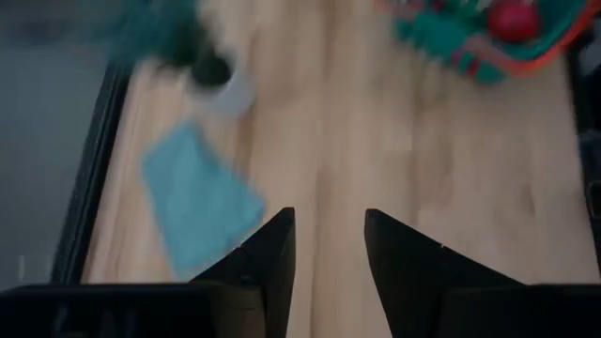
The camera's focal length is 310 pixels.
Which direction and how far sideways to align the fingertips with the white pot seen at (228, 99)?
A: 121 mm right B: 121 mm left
B
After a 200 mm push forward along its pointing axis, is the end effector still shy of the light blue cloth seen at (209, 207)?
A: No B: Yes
B
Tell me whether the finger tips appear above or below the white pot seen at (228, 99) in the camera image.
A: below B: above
A
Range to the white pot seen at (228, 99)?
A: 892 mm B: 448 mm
B
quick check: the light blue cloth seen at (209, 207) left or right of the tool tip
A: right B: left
B
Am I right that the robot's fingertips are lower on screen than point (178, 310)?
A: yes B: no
B
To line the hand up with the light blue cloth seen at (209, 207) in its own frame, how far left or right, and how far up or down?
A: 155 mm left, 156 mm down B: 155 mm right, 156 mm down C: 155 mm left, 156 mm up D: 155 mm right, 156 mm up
A
